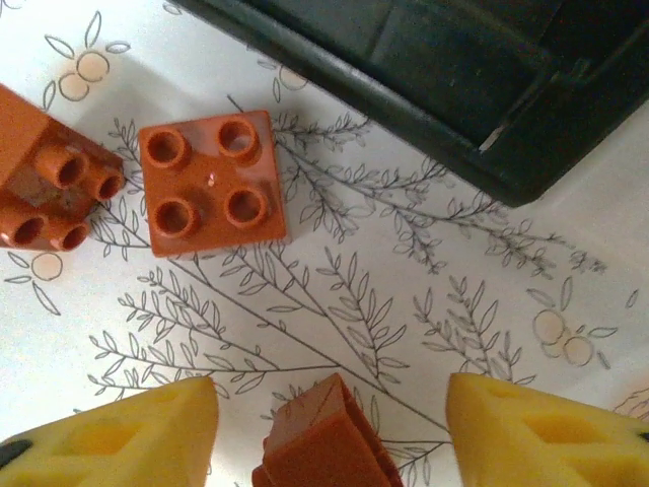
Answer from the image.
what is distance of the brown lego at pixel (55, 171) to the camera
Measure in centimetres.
Approximately 8.4 cm.
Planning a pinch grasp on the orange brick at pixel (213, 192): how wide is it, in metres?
Around 0.031 m, I'd say.
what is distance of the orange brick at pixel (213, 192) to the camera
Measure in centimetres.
Looks like 9.2 cm.
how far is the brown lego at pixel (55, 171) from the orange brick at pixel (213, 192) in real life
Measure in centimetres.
My estimate is 3.3 cm.
